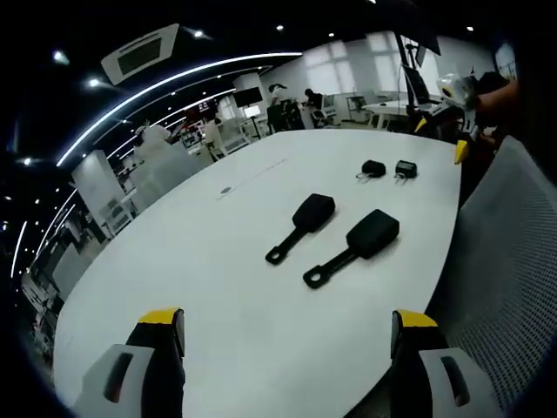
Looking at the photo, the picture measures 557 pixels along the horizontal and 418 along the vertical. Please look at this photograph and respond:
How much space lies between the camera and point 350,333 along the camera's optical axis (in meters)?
0.17

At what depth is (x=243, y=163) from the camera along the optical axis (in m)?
0.79

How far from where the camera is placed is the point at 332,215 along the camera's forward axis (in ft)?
1.10

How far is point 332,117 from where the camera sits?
3.54 metres

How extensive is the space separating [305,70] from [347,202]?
17.695ft

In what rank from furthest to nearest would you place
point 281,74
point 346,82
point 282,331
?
1. point 281,74
2. point 346,82
3. point 282,331

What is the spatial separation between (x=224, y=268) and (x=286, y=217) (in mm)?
157

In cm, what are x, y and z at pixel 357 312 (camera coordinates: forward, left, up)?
(18.8, -8.2, -10.6)

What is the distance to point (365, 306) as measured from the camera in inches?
7.47

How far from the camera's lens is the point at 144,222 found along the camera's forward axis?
67.4 centimetres

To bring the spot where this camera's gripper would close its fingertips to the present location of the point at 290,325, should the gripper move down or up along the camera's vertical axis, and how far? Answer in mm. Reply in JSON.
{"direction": "down", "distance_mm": 67}

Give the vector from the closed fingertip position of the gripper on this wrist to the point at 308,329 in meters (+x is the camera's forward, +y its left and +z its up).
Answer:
(0.074, -0.021, -0.068)

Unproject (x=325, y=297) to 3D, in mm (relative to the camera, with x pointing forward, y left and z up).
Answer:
(218, -47, -96)

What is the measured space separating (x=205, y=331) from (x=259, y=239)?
0.632 feet

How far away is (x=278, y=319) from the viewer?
21.1 cm

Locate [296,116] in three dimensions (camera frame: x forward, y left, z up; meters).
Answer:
(2.822, -0.145, 1.824)

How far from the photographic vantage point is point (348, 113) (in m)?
3.44

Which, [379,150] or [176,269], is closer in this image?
[176,269]

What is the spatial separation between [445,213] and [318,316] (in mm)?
285

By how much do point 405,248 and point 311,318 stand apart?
6.53 inches

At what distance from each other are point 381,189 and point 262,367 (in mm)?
381

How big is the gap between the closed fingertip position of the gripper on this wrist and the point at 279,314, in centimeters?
11.8

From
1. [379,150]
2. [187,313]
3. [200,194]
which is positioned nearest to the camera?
[187,313]

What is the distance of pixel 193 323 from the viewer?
0.754ft

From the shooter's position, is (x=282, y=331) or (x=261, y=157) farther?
(x=261, y=157)

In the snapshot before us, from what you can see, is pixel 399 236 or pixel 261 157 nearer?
pixel 399 236

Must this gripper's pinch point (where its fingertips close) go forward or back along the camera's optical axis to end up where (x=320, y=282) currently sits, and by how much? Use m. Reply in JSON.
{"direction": "forward", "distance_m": 0.115}
